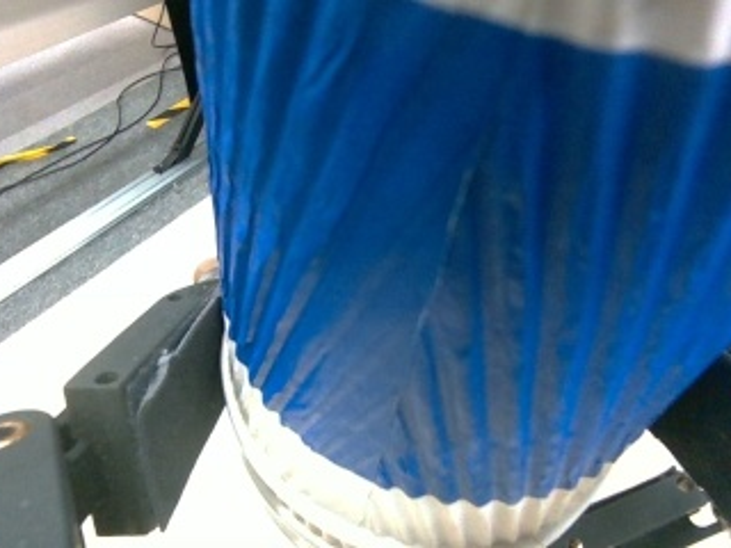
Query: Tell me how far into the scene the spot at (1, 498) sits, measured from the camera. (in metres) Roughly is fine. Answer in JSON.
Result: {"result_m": 0.06}
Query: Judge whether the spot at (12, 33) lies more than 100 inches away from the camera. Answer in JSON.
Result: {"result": false}
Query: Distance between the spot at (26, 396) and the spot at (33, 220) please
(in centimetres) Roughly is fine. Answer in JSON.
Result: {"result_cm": 116}
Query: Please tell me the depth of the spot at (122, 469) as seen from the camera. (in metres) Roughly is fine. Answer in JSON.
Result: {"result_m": 0.07}
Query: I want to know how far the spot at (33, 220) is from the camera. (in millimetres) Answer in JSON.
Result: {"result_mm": 1332}
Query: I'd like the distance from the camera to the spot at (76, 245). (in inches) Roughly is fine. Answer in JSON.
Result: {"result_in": 51}
